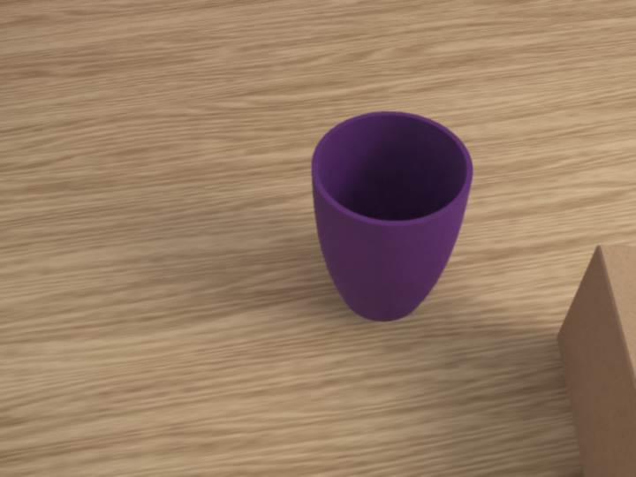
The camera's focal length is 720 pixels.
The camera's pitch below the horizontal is 51°.
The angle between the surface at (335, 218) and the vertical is 0°.
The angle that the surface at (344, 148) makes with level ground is 89°.
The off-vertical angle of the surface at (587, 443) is 0°.
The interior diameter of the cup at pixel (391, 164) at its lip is 5.6 cm.
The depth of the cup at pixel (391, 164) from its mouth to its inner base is 7.4 cm.
